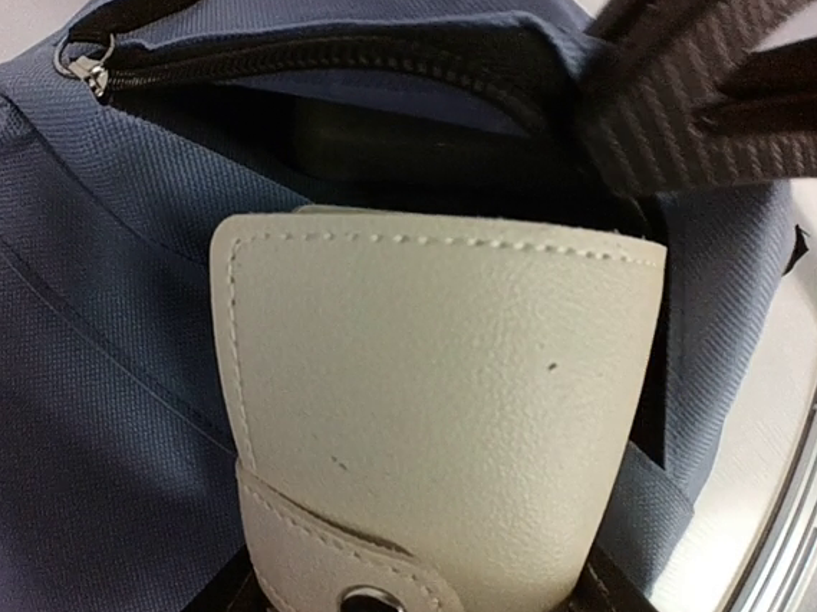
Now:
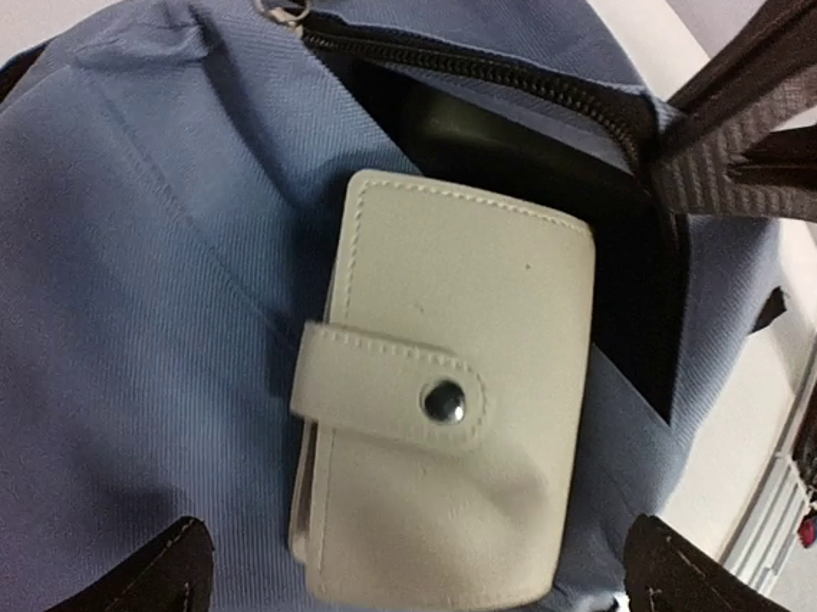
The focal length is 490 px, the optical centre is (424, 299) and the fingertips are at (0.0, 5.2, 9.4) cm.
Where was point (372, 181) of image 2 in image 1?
[244, 237]
